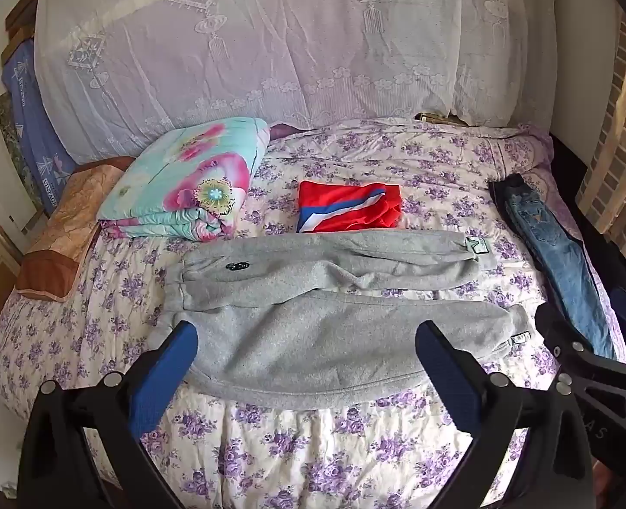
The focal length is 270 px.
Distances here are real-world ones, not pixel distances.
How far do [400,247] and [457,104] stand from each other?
0.53 m

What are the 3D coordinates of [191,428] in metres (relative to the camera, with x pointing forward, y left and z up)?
(0.314, 0.184, -0.270)

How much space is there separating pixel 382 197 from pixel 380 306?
251mm

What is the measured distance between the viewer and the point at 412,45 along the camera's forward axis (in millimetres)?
512

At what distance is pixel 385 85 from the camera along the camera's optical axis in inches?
24.53

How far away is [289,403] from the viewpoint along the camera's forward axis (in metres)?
0.35

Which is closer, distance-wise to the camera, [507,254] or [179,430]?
[179,430]

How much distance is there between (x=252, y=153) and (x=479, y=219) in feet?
2.06

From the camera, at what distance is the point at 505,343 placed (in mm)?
358

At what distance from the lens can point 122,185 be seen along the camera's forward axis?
606 millimetres

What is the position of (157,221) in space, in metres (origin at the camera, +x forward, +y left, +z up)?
(0.567, 0.377, 0.080)

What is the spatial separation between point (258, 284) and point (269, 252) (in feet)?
0.28

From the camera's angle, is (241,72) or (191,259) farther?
(241,72)

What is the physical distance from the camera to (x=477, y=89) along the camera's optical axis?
568mm

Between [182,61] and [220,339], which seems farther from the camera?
[182,61]

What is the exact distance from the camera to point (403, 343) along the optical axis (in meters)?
0.39

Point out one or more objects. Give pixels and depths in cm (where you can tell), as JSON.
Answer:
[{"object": "floral bedspread", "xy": [308, 463], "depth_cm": 29.1}, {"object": "lace cloth", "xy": [287, 43]}, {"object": "brown pillow", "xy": [65, 234]}, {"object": "folded flowered quilt", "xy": [187, 182], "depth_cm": 55.4}]

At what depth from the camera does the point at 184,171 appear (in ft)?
1.93
